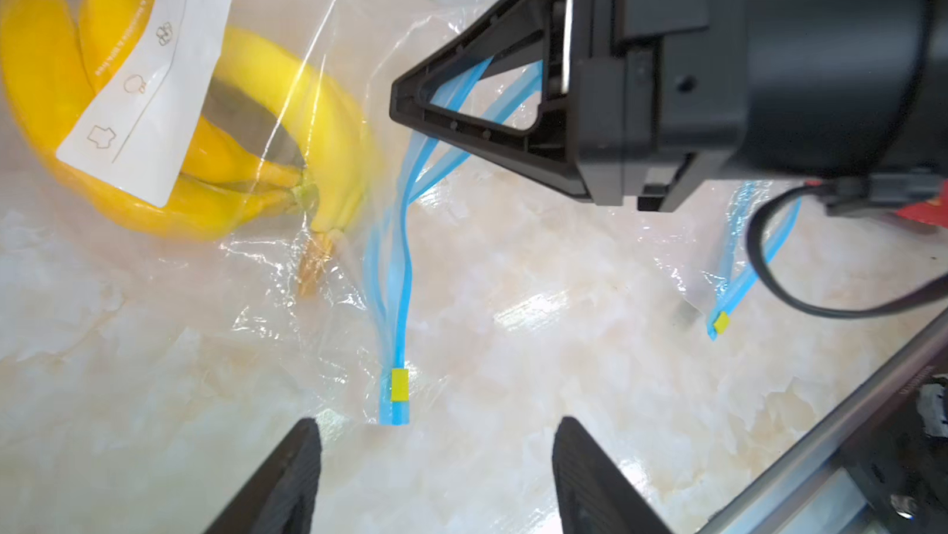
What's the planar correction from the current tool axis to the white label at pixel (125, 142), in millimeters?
left by 136 mm and up by 37 mm
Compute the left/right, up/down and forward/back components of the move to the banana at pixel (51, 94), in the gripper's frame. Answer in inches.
left by 7.1 in, up by 2.0 in and forward by 4.9 in
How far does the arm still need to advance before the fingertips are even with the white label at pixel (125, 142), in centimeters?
10.2 cm
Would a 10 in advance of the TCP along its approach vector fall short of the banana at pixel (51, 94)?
nope
